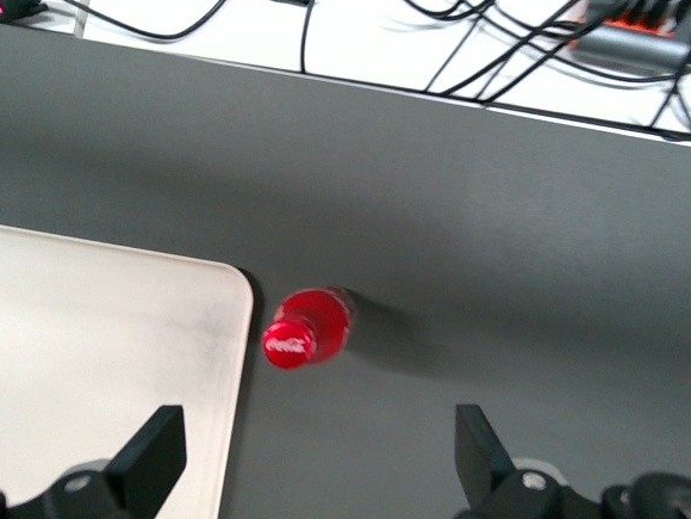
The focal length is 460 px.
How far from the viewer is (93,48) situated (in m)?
0.443

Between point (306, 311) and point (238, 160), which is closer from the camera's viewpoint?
point (306, 311)

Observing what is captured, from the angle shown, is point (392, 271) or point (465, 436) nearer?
point (465, 436)

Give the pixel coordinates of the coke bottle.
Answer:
(305, 331)

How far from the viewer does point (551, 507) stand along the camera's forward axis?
8.8cm

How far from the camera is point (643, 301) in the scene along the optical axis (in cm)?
41.1

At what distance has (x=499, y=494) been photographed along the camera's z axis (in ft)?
0.303

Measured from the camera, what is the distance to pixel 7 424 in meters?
0.441

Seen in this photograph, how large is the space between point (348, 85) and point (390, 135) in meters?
0.062

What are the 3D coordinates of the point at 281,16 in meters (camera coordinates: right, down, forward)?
(-0.062, -0.237, 0.443)

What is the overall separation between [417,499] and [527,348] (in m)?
0.170

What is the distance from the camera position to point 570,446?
16.23 inches

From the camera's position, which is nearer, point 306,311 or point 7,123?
point 306,311

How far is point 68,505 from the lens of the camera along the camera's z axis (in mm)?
90

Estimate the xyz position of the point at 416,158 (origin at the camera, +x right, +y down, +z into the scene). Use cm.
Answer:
(6.5, -9.4, 42.4)

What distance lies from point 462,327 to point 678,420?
0.682ft

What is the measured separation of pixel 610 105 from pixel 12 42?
58.0 cm

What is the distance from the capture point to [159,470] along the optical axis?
121 mm

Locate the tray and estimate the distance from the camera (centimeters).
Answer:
(78, 351), 43.8 centimeters
